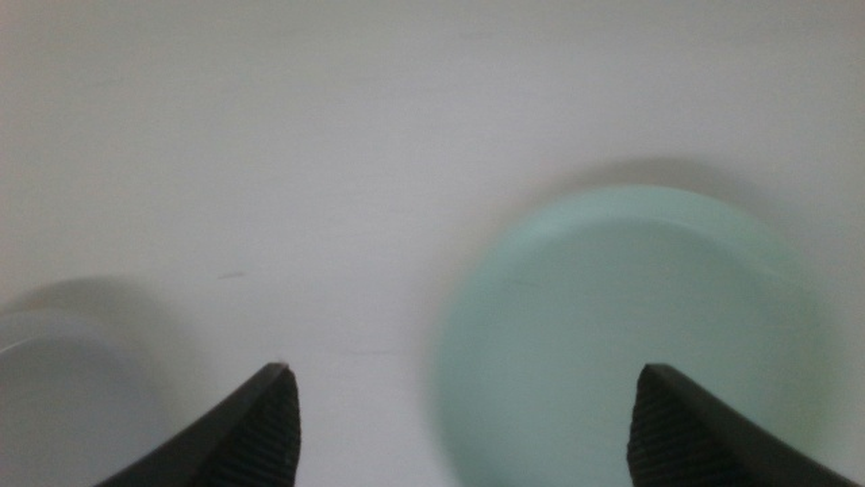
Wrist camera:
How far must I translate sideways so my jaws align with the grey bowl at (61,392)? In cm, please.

21.5 centimeters to the left

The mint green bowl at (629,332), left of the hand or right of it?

Right

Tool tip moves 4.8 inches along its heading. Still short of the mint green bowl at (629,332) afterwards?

Yes

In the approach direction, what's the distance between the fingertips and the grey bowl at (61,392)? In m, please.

0.193 meters

